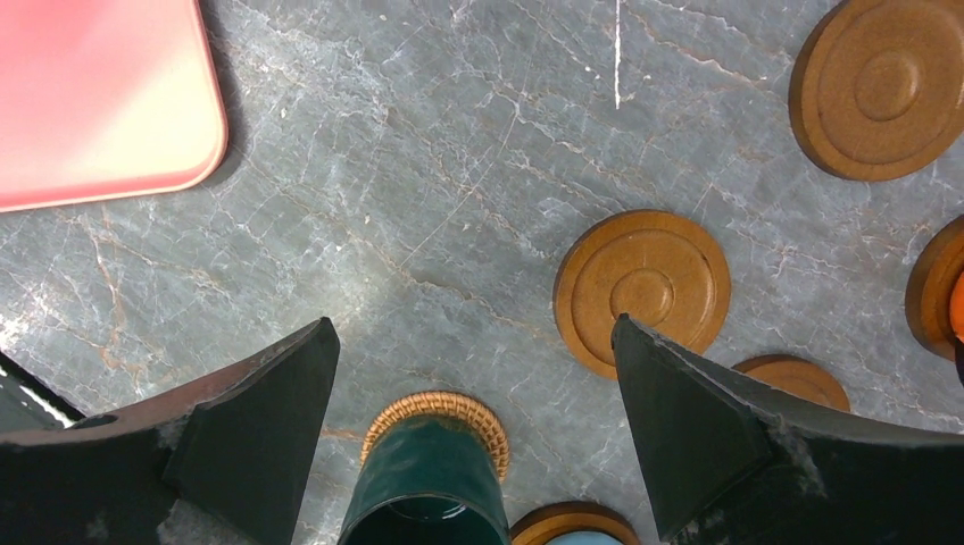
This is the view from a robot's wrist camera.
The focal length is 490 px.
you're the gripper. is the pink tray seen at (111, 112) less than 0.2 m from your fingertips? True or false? False.
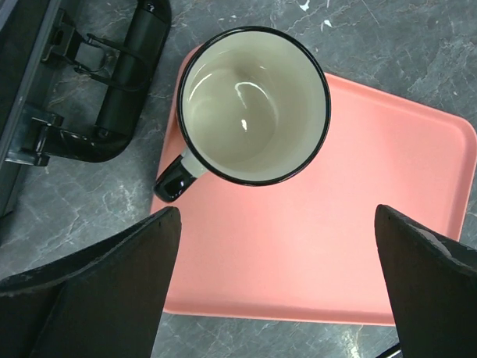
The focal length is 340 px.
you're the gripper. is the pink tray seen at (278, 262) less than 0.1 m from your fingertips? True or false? False.
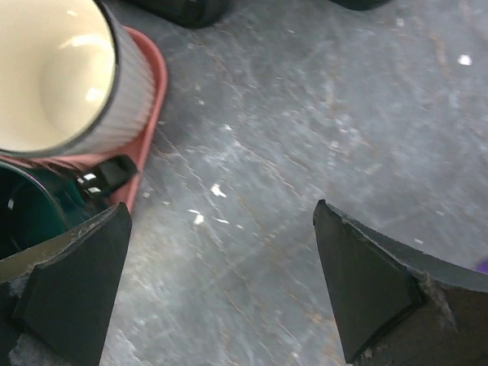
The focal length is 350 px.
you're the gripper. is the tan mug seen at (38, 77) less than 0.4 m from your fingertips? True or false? True.
